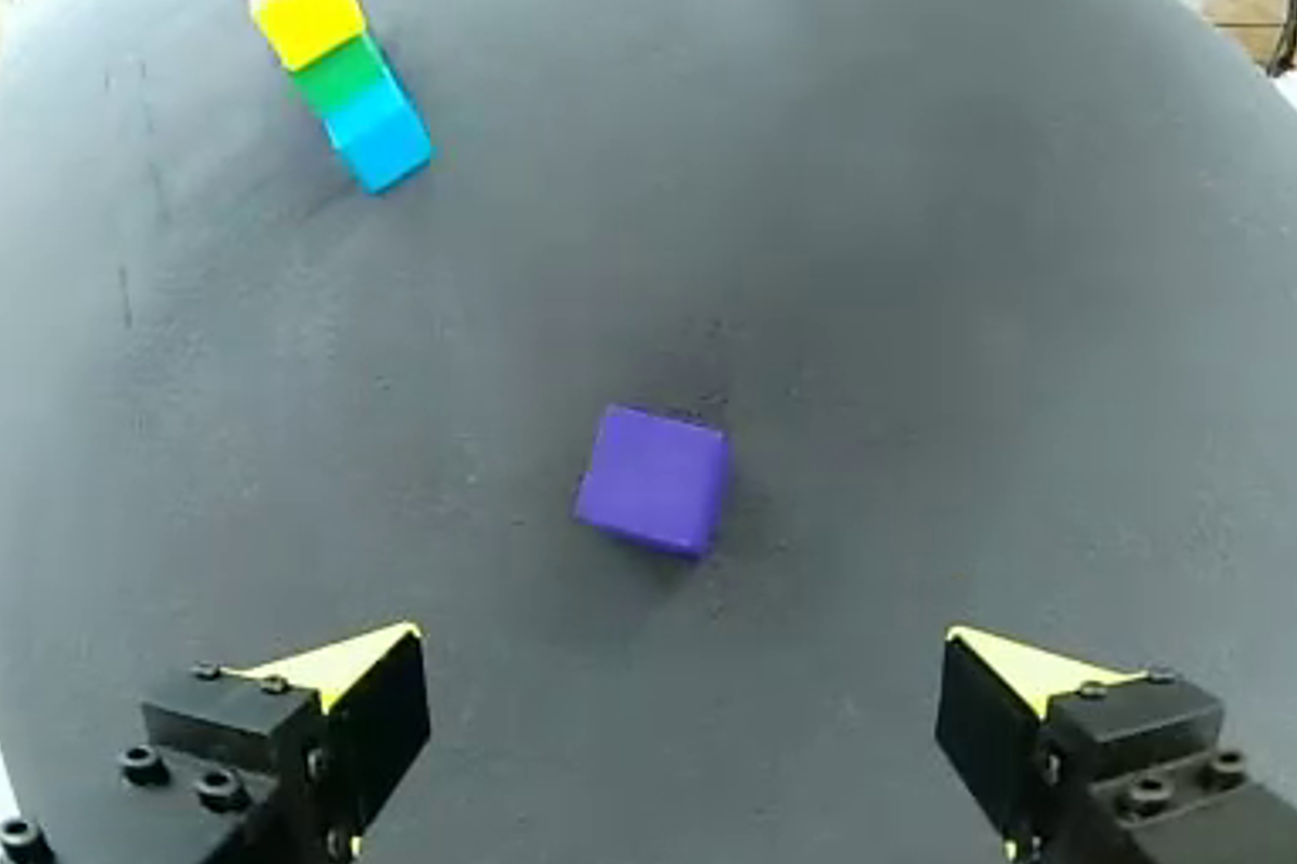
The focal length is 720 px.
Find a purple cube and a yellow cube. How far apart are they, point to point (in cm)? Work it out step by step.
Purple cube: pixel (658, 472), depth ≈ 17.3 cm
Yellow cube: pixel (303, 15), depth ≈ 18.5 cm
Difference in the image plane ≈ 18.2 cm
Depth difference = 18.5 − 17.3 = 1.2 cm
Straight-line distance = √(difference in the image plane² + depth difference²) = √(18.2² + 1.2²) = 18.2 cm
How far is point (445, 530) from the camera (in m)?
0.204
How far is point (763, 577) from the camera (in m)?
0.190
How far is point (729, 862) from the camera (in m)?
0.162
